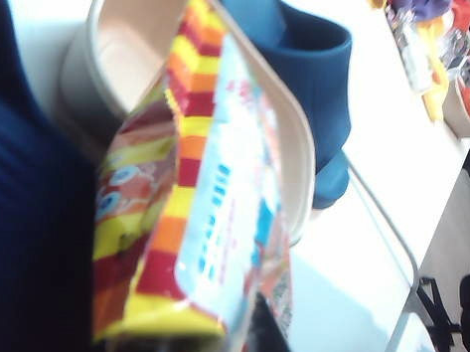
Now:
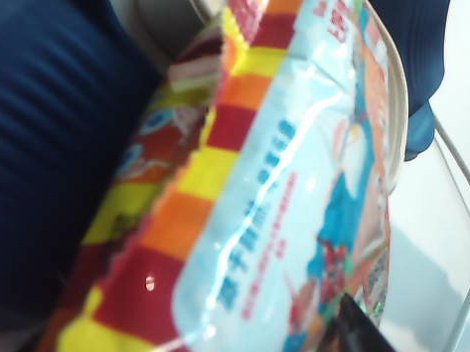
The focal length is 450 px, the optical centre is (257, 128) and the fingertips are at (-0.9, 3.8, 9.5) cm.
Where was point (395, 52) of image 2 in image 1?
[300, 115]
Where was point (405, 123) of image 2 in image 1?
[311, 175]
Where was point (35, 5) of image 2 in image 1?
out of view
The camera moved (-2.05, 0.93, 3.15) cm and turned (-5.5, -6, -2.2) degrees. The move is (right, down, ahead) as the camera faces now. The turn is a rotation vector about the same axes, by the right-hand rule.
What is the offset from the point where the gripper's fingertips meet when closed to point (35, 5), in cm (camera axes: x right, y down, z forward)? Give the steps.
In image 1: out of view, so can't triangulate
Depth by eye ≈ 13.3 cm
Right of the camera = (x - centre x) · depth / focal length = (35 - 257) · 13.3 / 450 = -6.6 cm
Down from the camera = (y - centre y) · depth / focal length = (5 - 128) · 13.3 / 450 = -3.6 cm
Offset = (right, down, depth) - fingertips = (-6.6, -3.6, 13.3) - (-0.9, 3.8, 9.5) = (-5.7, -7.4, 3.8) cm
If I closed now, would that point be between the fingertips? no
